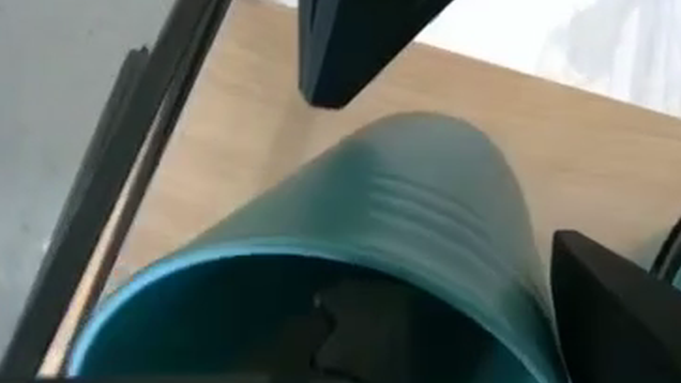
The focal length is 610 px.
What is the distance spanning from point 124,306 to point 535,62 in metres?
0.361

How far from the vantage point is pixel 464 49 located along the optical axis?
408 mm

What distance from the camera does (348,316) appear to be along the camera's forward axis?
0.073 m

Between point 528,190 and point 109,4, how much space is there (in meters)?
1.322

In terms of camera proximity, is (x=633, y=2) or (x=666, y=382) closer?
(x=666, y=382)

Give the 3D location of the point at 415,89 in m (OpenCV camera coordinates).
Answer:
(0.031, -0.041, 0.242)

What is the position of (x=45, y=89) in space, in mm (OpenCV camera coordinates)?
(-588, -211, 1320)

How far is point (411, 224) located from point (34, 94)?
4.544 feet

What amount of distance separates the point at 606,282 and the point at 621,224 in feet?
0.531

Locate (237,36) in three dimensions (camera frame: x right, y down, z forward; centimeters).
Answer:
(-4.1, -6.3, 25.3)

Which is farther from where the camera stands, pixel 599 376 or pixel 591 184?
pixel 591 184

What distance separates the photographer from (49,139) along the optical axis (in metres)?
1.290

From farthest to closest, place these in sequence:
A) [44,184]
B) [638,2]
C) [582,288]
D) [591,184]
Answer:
[44,184]
[638,2]
[591,184]
[582,288]

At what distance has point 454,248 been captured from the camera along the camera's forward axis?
0.308ft

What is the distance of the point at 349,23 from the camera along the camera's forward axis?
0.154 meters

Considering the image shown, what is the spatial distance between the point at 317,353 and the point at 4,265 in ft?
4.325

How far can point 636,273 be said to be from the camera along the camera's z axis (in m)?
0.081

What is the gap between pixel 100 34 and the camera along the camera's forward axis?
4.401 feet

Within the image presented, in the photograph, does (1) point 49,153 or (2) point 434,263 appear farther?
(1) point 49,153

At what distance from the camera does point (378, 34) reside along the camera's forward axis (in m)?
0.157

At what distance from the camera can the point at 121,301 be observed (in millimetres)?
97

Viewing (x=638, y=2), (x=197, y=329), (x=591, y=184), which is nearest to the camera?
(x=197, y=329)

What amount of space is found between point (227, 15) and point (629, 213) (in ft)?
0.593
